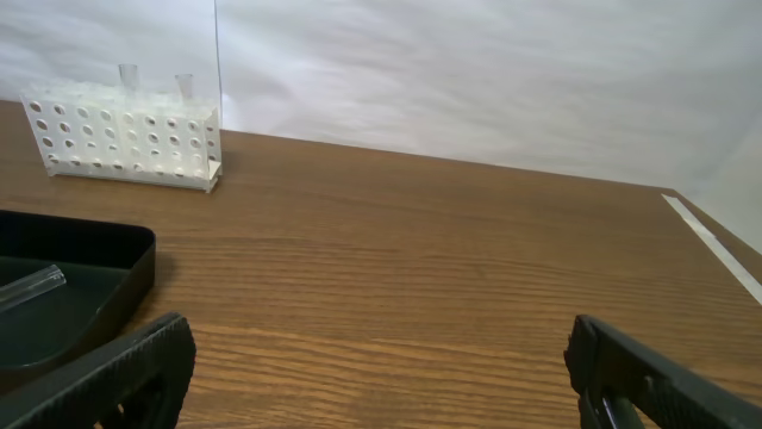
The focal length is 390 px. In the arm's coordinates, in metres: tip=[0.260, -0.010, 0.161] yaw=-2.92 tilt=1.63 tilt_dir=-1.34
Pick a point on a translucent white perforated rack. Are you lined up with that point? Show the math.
Translucent white perforated rack: pixel (117, 135)
Where the gripper would land if lowered straight down: below the image
Offset right in the image ≈ -0.289 m
Offset up in the image ≈ 0.309 m
Image right, in the arm's axes = (cos(yaw), sin(yaw)) = (cos(-2.92), sin(-2.92)) = (-0.976, -0.220)
Image up, in the arm's axes = (-sin(yaw), cos(yaw)) = (0.220, -0.976)
Move = offset right × image right + offset up × image up = -0.289 × (-0.976, -0.220) + 0.309 × (0.220, -0.976) = (0.350, -0.238) m
Target = tip + move = (0.260, -0.010) + (0.350, -0.238) = (0.610, -0.248) m
Distance to move = √(0.350² + (-0.238)²) = 0.423 m
Lined up (within 0.02 m)? 0.423 ≥ 0.02, so no
